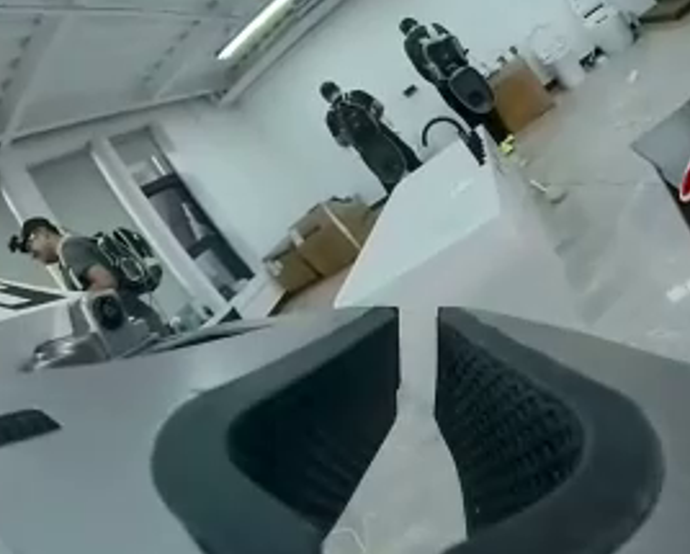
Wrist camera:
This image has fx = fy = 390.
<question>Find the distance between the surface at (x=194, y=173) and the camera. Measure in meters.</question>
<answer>Roughly 4.435 m.</answer>
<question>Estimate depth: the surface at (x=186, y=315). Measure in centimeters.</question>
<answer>Roughly 389.7 cm.</answer>
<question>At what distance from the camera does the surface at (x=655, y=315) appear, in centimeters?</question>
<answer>Roughly 106.2 cm.</answer>
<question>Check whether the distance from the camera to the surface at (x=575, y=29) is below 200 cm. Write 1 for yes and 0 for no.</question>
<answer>0</answer>
